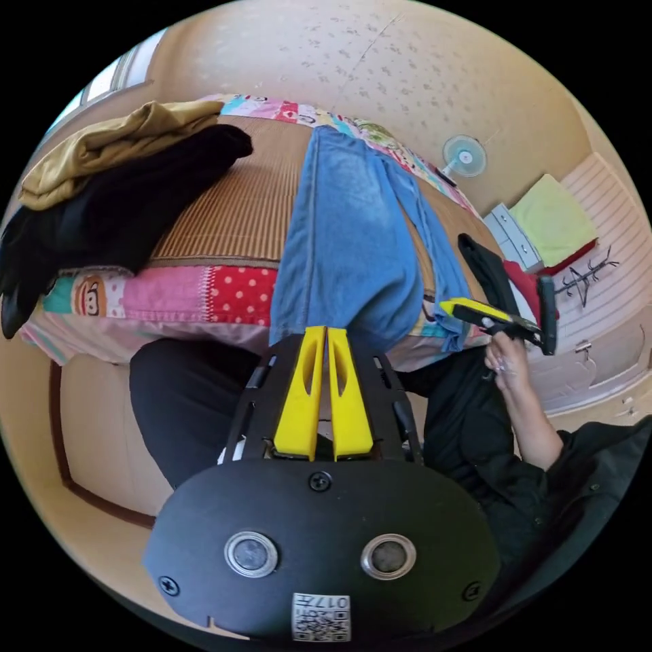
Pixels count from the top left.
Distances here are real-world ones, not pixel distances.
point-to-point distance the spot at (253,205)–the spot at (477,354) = 26 in
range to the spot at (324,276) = 10 in
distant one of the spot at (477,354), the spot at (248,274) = the spot at (477,354)
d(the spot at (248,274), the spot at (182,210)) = 7 in
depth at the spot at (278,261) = 9 in
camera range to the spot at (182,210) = 8 in
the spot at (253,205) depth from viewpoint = 10 in
